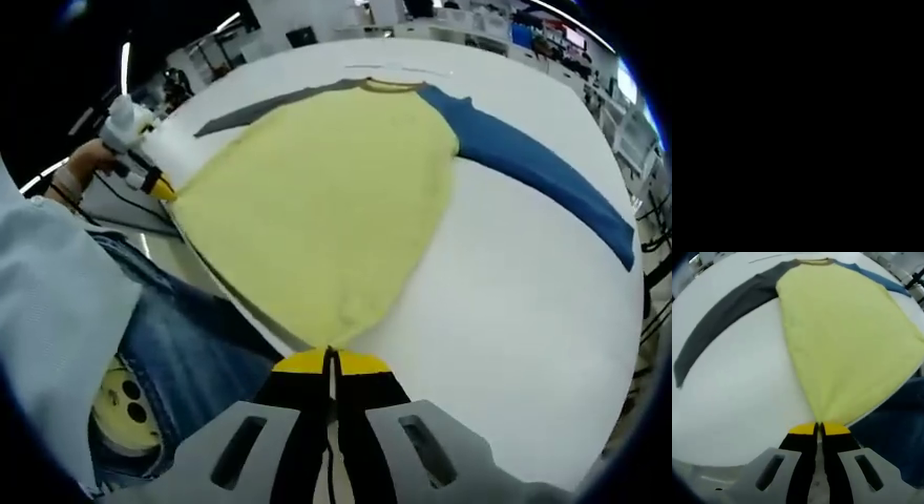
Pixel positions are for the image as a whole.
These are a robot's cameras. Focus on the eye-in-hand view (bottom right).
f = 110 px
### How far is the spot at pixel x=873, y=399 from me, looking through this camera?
That's 13.1 centimeters.

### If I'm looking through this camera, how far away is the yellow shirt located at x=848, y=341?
14.5 centimeters, roughly.

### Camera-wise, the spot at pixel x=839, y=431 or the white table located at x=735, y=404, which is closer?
The spot at pixel x=839, y=431 is in front.

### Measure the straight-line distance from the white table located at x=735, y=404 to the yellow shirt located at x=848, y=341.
Close to 18.5 centimeters.

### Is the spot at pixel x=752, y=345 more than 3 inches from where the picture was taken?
Yep

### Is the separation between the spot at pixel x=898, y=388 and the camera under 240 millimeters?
Yep

